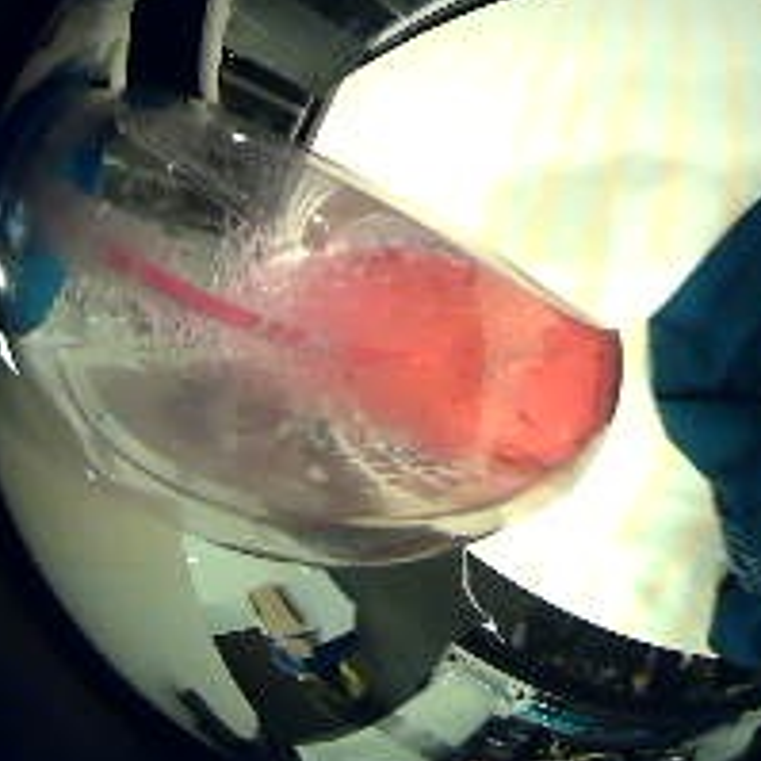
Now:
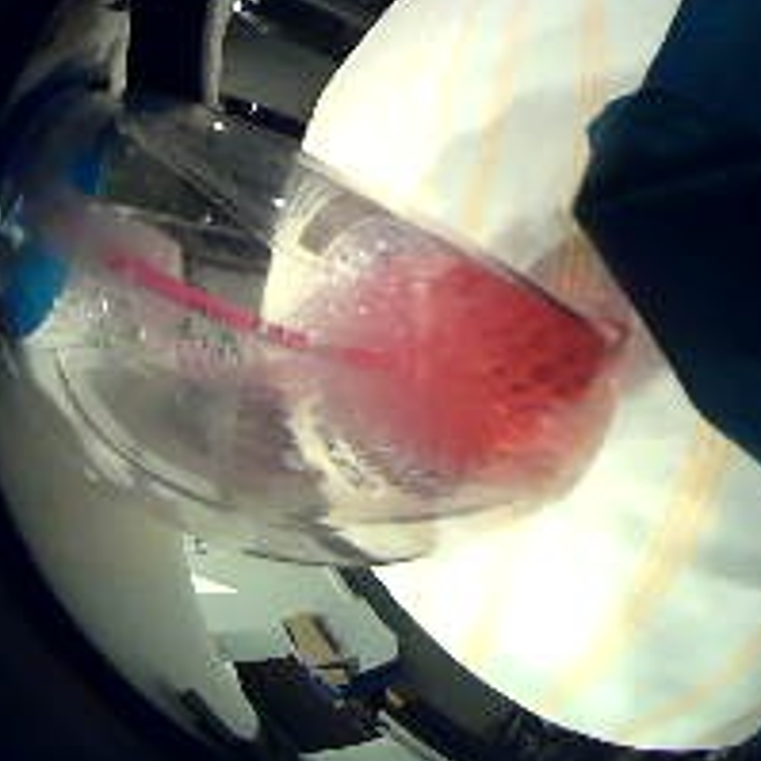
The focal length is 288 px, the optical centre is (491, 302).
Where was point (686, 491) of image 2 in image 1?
[658, 459]
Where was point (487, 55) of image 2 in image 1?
[584, 196]
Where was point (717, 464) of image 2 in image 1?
[670, 450]
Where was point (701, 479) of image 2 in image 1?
[664, 455]
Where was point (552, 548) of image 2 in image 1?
[600, 486]
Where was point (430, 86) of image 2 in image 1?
[527, 186]
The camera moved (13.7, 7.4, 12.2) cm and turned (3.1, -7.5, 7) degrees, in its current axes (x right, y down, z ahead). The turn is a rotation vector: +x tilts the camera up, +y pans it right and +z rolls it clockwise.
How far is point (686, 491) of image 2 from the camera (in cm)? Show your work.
Same point in image 1: (658, 459)
Lens distortion: too large to triangulate
Estimated depth: about 7.4 cm
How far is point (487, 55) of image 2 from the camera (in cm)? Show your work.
Same point in image 1: (584, 196)
Lens distortion: too large to triangulate
Estimated depth: about 18.4 cm
